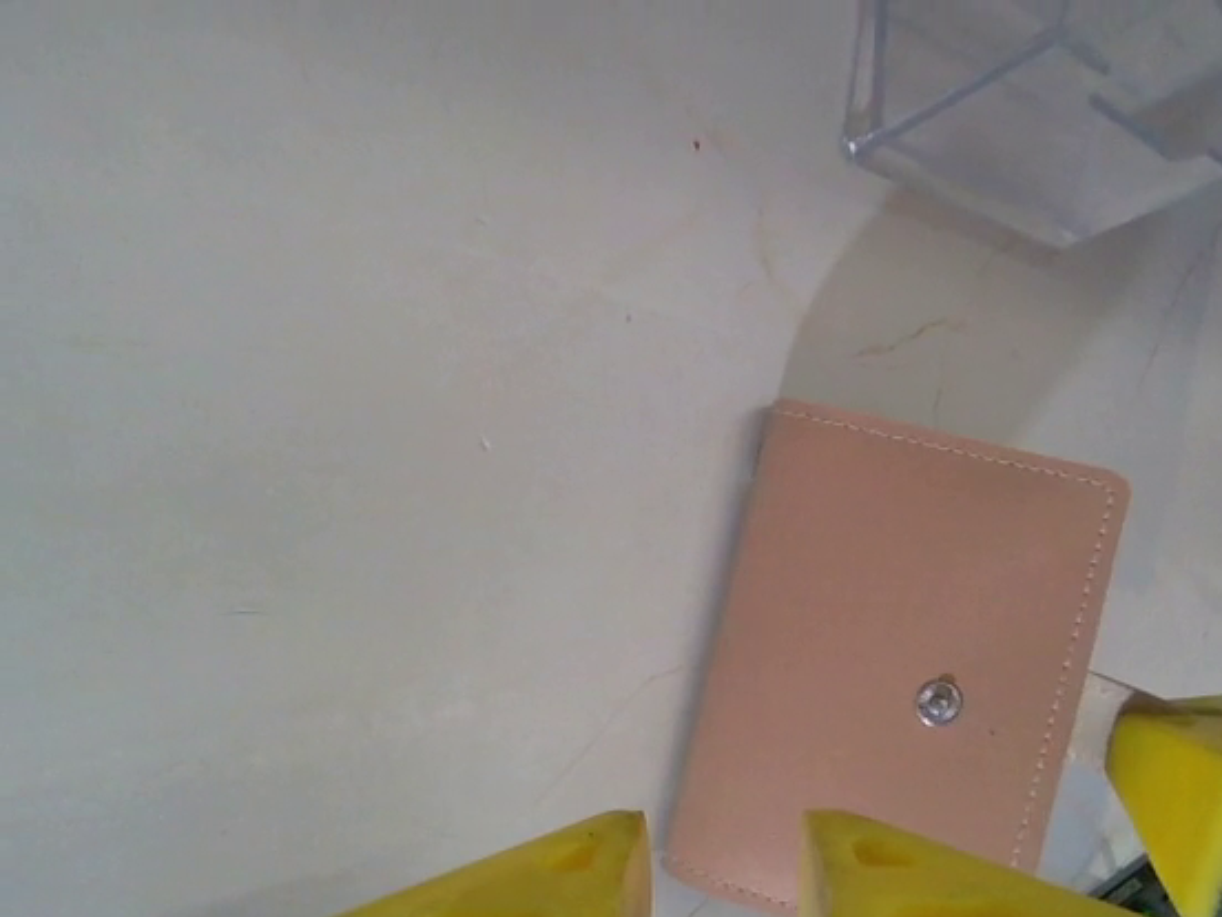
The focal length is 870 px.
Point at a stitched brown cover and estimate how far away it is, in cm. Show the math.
Location: (913, 554)
Edges: (718, 638), (1069, 721)
Span in the image = √((1069 - 718)² + (721 - 638)²) = 361 px
Real span ≈ 7.2 cm
Depth = focal length × real span / span in the image = 870 × 7.2 / 361 = 17.4 cm
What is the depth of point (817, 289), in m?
0.19
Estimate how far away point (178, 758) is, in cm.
12.4
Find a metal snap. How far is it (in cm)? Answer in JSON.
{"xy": [941, 698], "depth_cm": 17.4}
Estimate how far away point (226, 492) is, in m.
0.12
